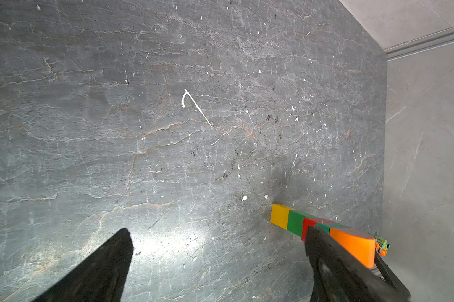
Could you work out how far sideways the hand must move to line up with the small green brick at pixel (x=295, y=221)?
0.123 m to the right

how far is the yellow brick at pixel (x=280, y=210) off the gripper centerline, left or right?
0.109 m to the right

Given the gripper's current pointing direction, how far ahead of the fingertips is the yellow brick at pixel (x=280, y=210)?
0.179 m

distance camera the small green brick at pixel (x=295, y=221)
0.302 m

